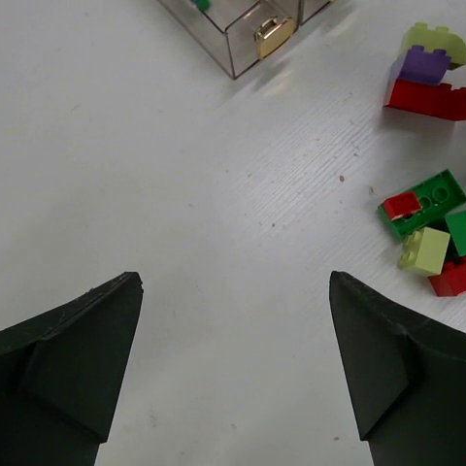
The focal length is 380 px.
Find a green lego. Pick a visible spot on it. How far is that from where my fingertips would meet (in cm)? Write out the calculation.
Where the fingertips would meet: pixel (232, 279), depth ~ 14.9 cm
Green lego: pixel (440, 194), depth ~ 30.7 cm
Ahead = object depth - fingertip depth = 30.7 - 14.9 = 15.8 cm
Right of the fingertips ~ 16.3 cm
Down from the fingertips ~ -5.2 cm
Straight-line distance = sqrt(ahead**2 + right**2 + down**2) = sqrt(15.8**2 + 16.3**2 + (-5.2)**2) = 23.3 cm
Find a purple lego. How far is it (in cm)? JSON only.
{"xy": [422, 67], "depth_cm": 28.3}
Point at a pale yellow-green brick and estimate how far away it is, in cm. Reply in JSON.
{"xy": [435, 39], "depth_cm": 28.5}
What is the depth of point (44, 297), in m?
0.323
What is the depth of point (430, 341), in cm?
7.9
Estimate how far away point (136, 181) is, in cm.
33.5
